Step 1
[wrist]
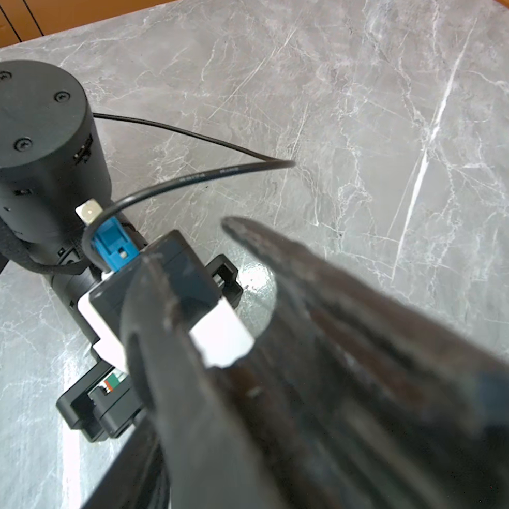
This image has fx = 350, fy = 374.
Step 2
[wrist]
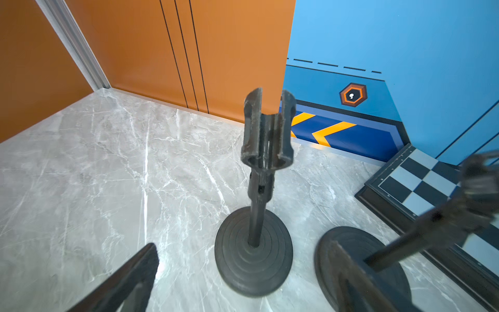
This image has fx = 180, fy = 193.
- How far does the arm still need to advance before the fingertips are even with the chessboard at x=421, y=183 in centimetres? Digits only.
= 17.6
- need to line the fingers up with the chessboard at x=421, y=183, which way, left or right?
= right
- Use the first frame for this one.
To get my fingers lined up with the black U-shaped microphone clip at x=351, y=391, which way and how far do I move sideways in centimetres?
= right 4.4
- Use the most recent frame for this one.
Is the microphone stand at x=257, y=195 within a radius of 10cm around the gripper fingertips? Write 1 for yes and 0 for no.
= 1
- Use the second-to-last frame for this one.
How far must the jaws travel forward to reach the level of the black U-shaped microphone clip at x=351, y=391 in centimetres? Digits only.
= 3.9
